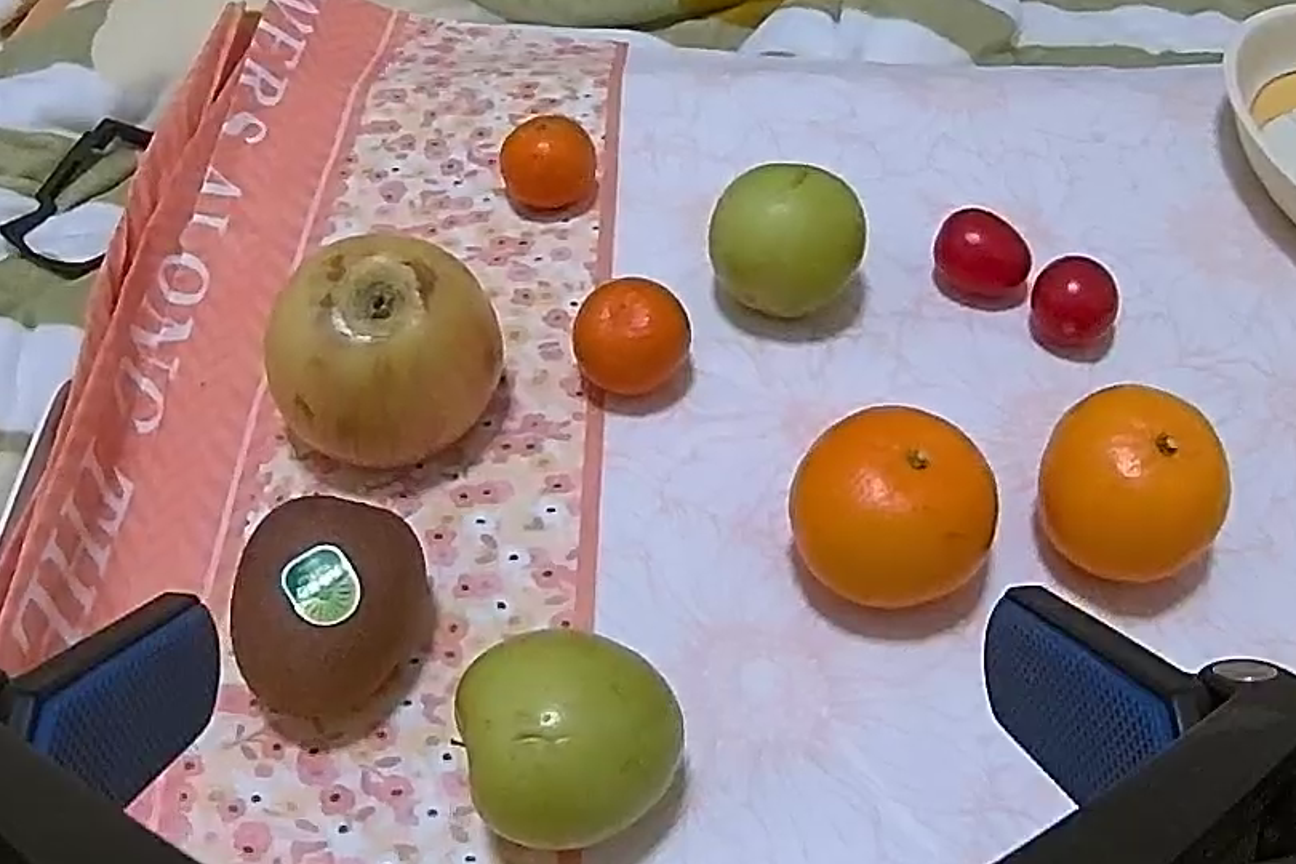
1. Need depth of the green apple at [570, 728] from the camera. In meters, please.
0.260 m
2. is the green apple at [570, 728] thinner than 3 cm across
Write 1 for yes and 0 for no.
0
